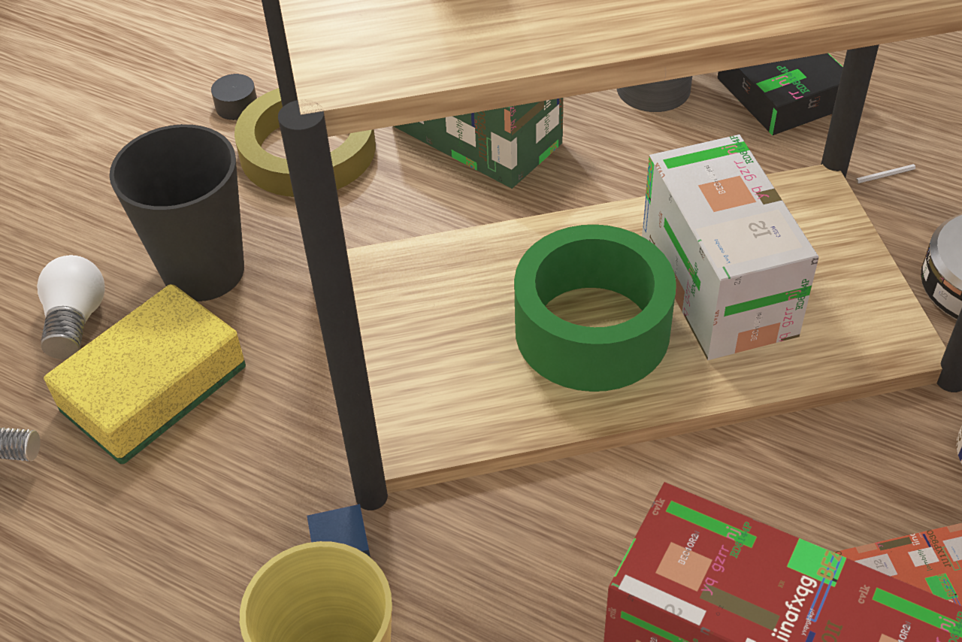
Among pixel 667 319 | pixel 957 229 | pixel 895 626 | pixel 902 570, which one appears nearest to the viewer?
pixel 895 626

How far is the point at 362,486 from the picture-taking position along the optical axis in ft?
2.464

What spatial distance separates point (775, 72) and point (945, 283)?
0.237 meters

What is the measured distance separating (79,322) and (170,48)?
0.331 m

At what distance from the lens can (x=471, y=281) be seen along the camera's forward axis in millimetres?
871

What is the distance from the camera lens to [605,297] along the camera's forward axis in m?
0.858

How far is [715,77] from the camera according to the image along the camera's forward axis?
1028mm

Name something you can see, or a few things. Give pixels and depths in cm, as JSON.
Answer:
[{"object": "cup", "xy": [192, 229], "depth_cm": 82.4}]

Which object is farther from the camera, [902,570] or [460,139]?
[460,139]

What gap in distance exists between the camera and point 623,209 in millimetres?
912

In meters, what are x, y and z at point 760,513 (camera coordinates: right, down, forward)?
(0.169, 0.116, 0.760)

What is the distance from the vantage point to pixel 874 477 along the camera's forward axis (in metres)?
0.774

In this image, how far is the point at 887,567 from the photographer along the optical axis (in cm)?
71.5

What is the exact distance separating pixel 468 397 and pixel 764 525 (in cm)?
31.8

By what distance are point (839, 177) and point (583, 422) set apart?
0.294 m

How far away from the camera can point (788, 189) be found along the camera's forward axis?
920 millimetres

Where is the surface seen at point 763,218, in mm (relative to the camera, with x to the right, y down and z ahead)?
(178, -64, 792)

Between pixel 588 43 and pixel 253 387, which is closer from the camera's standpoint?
pixel 588 43
